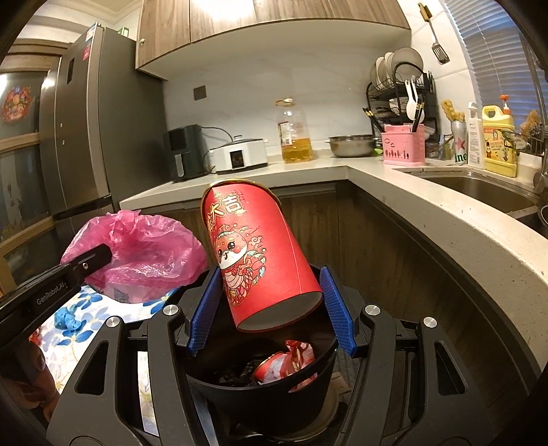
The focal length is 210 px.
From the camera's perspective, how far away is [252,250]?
0.10 meters

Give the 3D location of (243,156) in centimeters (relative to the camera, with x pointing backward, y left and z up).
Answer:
(-92.2, 13.0, 28.2)

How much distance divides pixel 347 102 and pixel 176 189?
1.07 m

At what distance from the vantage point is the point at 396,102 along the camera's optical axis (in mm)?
721

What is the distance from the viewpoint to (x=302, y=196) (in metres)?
0.72

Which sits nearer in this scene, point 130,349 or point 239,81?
point 130,349

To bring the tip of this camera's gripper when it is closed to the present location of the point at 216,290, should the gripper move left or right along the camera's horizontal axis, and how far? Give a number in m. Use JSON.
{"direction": "left", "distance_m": 0.030}

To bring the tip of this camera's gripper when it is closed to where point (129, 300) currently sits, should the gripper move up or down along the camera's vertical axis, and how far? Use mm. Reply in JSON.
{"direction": "down", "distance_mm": 36}

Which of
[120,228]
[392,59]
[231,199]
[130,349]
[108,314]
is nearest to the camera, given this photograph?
[130,349]

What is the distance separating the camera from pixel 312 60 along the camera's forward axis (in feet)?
3.26

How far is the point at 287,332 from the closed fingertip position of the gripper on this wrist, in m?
0.30

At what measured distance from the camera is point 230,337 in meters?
0.34

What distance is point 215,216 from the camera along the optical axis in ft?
0.39

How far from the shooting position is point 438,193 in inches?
9.47

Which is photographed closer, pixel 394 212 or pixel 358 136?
pixel 394 212

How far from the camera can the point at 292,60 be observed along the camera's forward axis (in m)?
1.00

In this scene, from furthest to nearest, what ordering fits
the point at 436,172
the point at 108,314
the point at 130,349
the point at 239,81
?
the point at 239,81 > the point at 436,172 > the point at 108,314 > the point at 130,349

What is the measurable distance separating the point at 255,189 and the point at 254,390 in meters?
0.15

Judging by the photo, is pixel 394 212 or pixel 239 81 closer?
pixel 394 212

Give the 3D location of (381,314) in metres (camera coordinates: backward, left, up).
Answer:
(-0.068, -0.044, -0.038)

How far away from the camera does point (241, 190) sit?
12.8cm

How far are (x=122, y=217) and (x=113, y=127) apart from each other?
0.95 m

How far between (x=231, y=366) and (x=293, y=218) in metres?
0.53

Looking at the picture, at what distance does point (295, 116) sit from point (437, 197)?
866mm

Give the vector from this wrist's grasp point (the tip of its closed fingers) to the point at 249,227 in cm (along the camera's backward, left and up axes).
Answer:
(1.7, 1.3, 3.1)

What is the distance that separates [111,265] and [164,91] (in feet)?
4.81

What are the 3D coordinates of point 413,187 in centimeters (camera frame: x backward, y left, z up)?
(-28.7, -23.7, 5.1)
